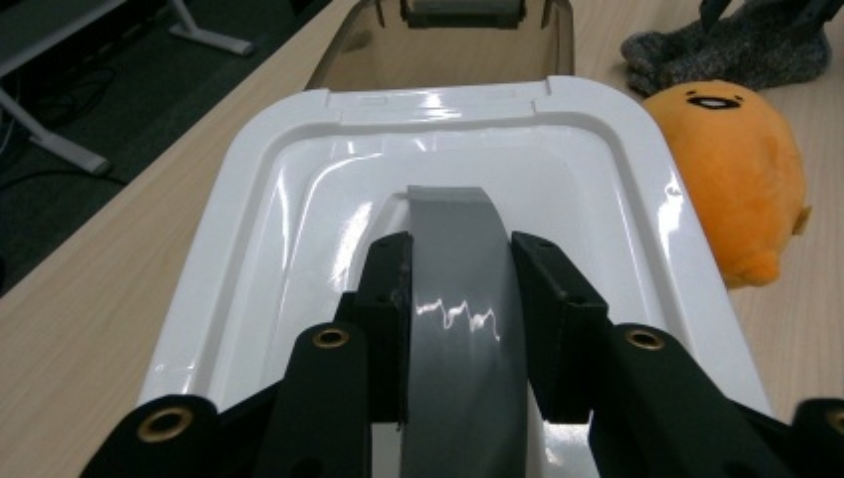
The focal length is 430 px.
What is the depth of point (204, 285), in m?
0.156
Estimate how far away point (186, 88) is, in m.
1.744
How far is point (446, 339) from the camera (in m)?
0.086
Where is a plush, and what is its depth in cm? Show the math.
Location: (727, 134)
Endpoints: (700, 82), (779, 252)
Size in the image = √((779 − 700)² + (252 − 82)²) = 187 px
Physical size ≈ 11.5 cm
Distance from the camera = focal length × physical size / size in the image = 430 × 11.5 / 187 = 26.4 cm
